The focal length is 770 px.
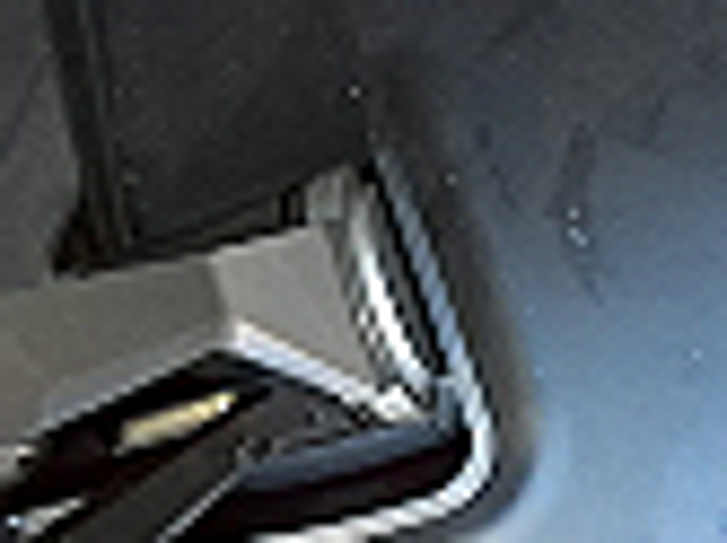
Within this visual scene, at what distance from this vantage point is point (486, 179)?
39.7 cm

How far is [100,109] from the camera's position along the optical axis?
19.58 inches

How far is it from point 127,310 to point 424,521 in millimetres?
251

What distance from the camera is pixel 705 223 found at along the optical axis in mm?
369

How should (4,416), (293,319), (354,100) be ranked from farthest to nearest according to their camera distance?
(354,100)
(293,319)
(4,416)

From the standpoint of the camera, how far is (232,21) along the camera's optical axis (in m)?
0.478

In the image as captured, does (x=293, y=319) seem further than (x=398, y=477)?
No

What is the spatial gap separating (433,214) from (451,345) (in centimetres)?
7.1

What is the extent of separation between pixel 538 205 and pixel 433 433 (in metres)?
0.142

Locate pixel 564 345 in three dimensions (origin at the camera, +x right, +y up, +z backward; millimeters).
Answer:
(99, -37, -386)

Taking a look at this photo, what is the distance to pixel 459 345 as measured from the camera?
0.380 meters

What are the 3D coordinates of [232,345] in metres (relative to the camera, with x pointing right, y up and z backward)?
(-0.044, -0.025, -0.255)

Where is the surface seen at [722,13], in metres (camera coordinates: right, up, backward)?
(0.169, 0.122, -0.366)

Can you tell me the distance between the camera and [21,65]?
1.598 feet

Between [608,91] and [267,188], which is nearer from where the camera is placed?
[608,91]

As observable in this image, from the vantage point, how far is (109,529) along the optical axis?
0.593ft

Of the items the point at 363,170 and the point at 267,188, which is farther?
the point at 267,188

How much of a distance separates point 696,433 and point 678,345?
0.137ft

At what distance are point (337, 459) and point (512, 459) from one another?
10.9 cm

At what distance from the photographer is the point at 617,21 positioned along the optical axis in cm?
37.9

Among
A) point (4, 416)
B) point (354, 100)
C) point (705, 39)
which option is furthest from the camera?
point (354, 100)

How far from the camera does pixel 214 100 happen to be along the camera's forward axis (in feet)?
1.560

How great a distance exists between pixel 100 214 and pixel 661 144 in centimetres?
32.6
